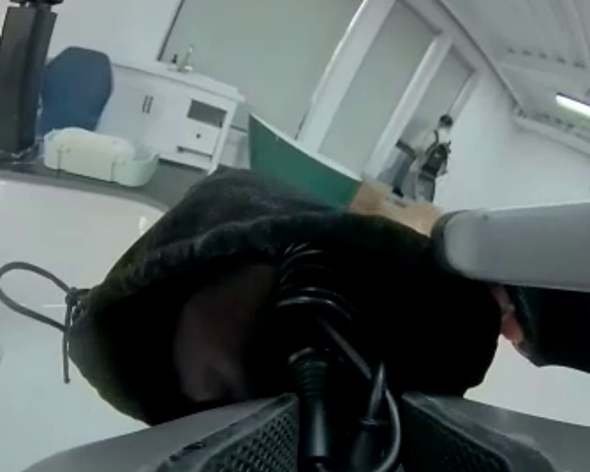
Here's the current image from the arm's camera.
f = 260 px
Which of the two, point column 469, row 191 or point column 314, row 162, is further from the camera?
point column 469, row 191

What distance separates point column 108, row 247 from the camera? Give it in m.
roughly 0.22 m

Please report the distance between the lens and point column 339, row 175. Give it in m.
roughly 2.56 m

